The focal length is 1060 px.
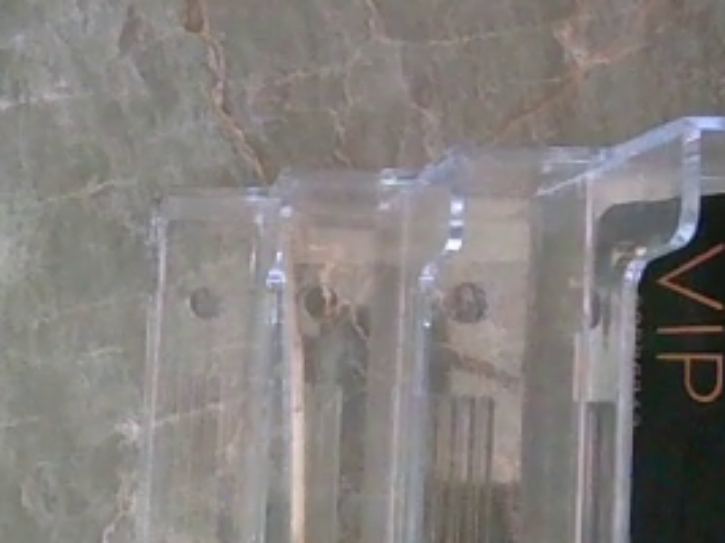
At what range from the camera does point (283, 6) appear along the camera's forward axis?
0.732 feet

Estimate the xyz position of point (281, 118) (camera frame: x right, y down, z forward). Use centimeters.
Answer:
(-1.7, -3.2, 22.1)

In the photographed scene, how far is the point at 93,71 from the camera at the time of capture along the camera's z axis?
222mm

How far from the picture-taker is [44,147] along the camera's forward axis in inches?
8.67

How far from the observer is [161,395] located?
0.216 meters

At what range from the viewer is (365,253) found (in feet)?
0.711

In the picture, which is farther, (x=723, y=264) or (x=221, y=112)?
(x=221, y=112)

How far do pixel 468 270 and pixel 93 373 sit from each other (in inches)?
3.12

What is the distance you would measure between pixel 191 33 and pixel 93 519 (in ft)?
0.337

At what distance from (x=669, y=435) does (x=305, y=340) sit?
0.307 ft

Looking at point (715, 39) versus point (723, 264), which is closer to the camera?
point (723, 264)

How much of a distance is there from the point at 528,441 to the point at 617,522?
6.7 cm

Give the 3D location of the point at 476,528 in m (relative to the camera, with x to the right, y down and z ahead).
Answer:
(0.022, 0.050, 0.207)

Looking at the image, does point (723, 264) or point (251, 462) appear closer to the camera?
point (723, 264)

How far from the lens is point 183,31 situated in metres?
0.222

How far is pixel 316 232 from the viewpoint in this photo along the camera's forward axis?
21.8 centimetres

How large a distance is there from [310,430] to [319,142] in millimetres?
59

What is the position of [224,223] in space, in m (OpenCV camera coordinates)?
(-0.029, -0.010, 0.219)

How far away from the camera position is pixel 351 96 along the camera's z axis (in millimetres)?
221

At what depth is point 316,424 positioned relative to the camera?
0.698 ft
